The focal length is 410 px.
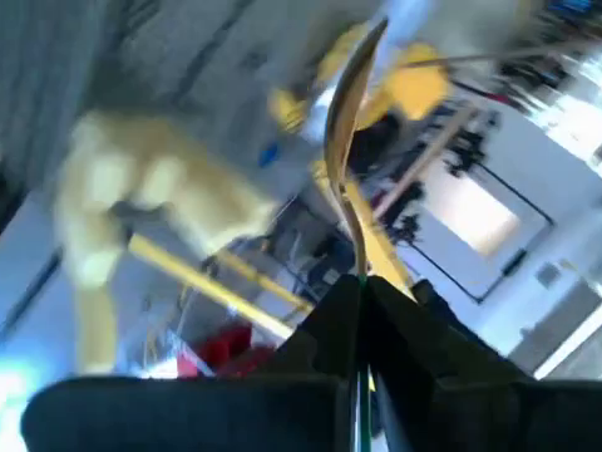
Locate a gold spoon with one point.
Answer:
(341, 123)

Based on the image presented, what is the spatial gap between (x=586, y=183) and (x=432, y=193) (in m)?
1.221

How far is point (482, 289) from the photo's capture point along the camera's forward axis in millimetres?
3285

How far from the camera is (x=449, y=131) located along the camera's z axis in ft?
9.531

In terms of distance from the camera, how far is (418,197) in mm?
3287

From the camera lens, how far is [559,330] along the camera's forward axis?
3081 mm

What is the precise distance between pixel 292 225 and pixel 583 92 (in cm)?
268.1

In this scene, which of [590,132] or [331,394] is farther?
[590,132]

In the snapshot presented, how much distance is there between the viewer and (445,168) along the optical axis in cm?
326.5

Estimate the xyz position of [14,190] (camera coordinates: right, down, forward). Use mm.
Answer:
(-233, -29, 344)

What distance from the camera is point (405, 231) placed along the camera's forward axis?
3.334 meters

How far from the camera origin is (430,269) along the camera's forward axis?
3.333 m

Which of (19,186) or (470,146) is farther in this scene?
(470,146)

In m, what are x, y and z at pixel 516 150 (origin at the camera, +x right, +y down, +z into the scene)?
(1.722, -0.607, 3.150)

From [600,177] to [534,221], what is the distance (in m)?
0.608

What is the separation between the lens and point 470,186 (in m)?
3.229

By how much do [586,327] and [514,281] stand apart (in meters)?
0.585

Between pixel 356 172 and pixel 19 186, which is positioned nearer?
pixel 19 186
